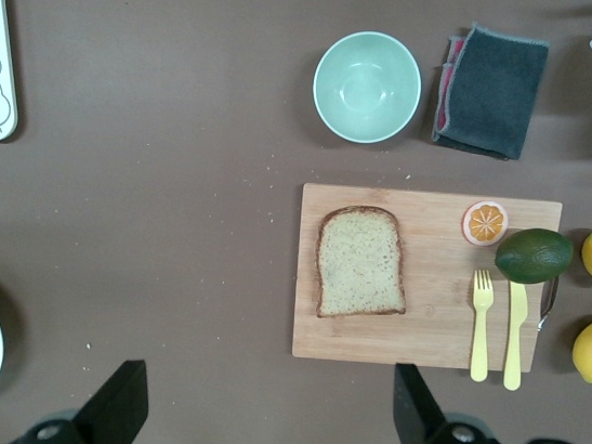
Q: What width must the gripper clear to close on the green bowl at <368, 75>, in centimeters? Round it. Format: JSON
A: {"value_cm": 12}
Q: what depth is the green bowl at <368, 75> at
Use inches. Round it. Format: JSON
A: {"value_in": 19}
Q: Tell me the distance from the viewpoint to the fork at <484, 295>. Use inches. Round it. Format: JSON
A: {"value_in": 21}
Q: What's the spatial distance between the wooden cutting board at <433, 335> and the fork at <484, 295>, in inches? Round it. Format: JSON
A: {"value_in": 3}
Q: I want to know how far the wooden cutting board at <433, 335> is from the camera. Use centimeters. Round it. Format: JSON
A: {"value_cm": 56}
